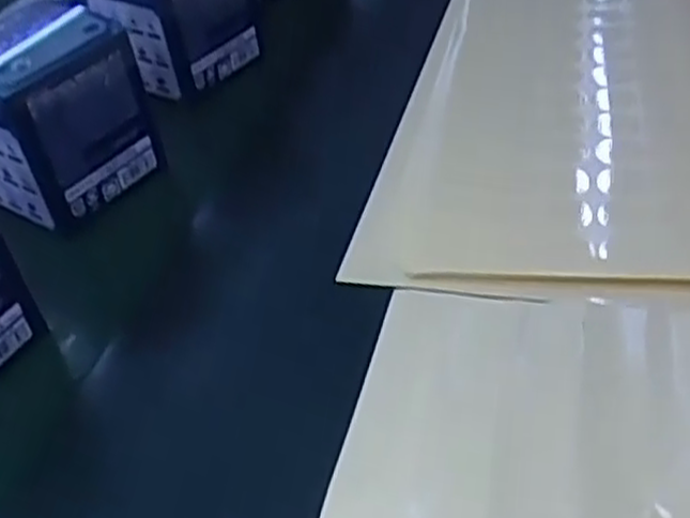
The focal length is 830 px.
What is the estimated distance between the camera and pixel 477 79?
3.387ft

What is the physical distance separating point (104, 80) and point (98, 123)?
0.024 m

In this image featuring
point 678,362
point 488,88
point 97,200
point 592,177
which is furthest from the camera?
point 488,88

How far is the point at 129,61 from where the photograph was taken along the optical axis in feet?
1.484

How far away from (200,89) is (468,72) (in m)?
0.529

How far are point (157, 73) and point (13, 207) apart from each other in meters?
0.135

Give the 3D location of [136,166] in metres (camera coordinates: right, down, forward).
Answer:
(-0.121, -0.054, 0.480)

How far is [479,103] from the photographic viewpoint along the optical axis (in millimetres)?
1090

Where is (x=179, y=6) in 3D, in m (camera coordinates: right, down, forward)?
(-0.103, -0.157, 0.515)

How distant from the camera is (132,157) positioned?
476 millimetres

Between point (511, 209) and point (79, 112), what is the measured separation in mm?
909

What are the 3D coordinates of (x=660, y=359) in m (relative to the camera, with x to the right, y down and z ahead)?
(0.136, 0.043, 0.360)

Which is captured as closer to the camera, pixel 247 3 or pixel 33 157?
pixel 33 157

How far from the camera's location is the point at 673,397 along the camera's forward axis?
0.362 m

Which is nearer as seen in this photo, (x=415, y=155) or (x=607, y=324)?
(x=607, y=324)

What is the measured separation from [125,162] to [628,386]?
0.293 meters

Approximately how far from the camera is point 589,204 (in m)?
0.400

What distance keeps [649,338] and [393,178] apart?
85.7 cm

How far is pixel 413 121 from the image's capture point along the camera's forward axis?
1.088 metres

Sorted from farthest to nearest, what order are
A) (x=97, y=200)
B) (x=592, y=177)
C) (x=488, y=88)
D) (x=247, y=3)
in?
(x=488, y=88) > (x=247, y=3) > (x=97, y=200) > (x=592, y=177)

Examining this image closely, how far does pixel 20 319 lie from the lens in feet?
1.260

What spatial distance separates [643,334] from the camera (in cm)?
35.9

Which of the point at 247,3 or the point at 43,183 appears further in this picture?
the point at 247,3
